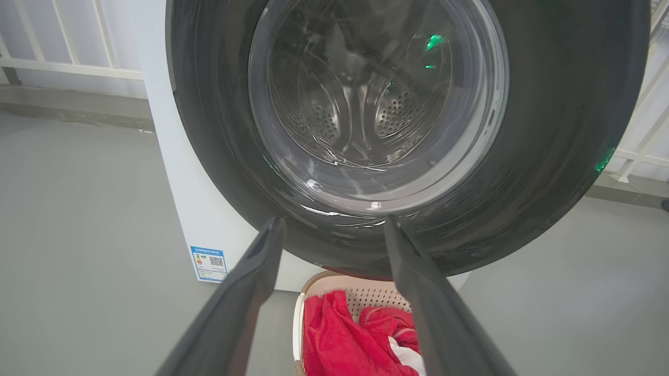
Operator: Depth to pixel x=153, y=320, please. Tell me briefly.
Robot: Depth: 51.4 cm.
Operator: How much distance separates the camera from pixel x=100, y=273? Answer in a sentence.
Robot: I'd say 58.0 cm.
Operator: Pick the nearer of pixel x=50, y=110 and pixel x=225, y=122. Answer in a sentence.
Robot: That would be pixel x=225, y=122.
Operator: Judge whether pixel x=396, y=337 lies more than 20 cm away from the camera. Reply YES or NO.
Robot: YES
Operator: Work out how far pixel x=143, y=257 is from the camera's viewpoint. Tell me briefly.
Robot: Somewhere near 64.4 cm.
